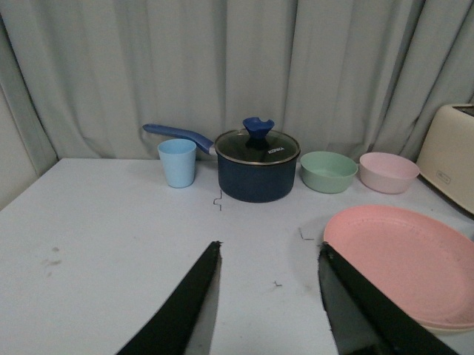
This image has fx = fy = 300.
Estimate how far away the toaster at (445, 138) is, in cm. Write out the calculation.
True span ≈ 18.4 cm
Endpoints: (445, 106), (445, 194)
Span in the image = 194 - 106 = 88 px
Depth = focal length × true span / span in the image = 300 × 18.4 / 88 = 62.7 cm
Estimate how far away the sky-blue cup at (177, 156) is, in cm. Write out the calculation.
True span ≈ 10.1 cm
Endpoints: (177, 139), (177, 187)
Span in the image = 187 - 139 = 48 px
Depth = focal length × true span / span in the image = 300 × 10.1 / 48 = 63.1 cm
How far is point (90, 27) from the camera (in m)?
0.525
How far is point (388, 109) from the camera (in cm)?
64.3
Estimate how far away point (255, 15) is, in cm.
51.8
